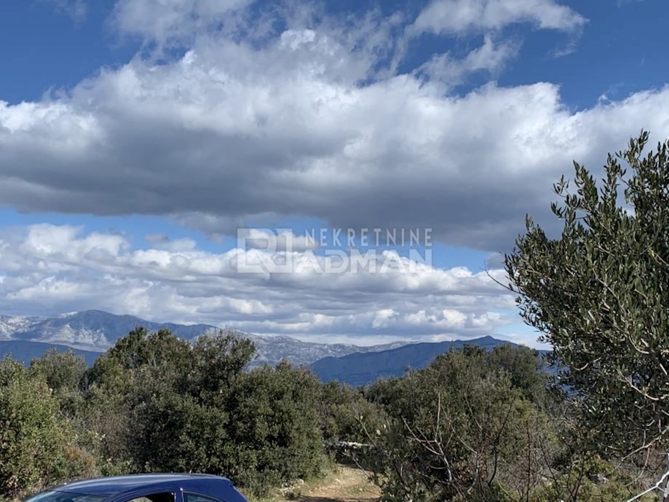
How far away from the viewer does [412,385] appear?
23.8 meters

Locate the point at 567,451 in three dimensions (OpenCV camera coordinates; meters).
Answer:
(3.48, 3.00, 8.60)

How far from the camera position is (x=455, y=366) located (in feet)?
71.9

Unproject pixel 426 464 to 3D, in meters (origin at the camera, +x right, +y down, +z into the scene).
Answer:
(1.82, 4.24, 11.41)

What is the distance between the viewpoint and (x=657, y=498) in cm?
1002

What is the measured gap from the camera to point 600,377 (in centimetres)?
618

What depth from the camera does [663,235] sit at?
6.22 metres

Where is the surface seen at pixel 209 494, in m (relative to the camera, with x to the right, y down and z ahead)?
(-1.32, 2.58, 6.10)

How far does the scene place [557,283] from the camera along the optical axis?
6.40m

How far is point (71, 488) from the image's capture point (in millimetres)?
5984

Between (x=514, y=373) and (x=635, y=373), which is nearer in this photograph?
(x=635, y=373)

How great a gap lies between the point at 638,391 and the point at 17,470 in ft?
45.4

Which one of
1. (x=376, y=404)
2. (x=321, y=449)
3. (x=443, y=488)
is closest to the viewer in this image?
(x=443, y=488)

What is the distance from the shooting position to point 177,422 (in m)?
20.9

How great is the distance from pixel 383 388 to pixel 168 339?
21578mm

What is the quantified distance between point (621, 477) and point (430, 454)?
13.4ft

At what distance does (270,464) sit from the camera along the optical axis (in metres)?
21.3

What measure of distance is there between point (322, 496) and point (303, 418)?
295cm

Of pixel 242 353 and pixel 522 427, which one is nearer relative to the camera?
pixel 522 427

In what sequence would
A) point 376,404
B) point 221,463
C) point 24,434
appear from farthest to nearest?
point 376,404 > point 221,463 > point 24,434

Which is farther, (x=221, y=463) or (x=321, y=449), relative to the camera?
(x=321, y=449)

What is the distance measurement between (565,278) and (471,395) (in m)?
13.1

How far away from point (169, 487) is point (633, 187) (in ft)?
19.9
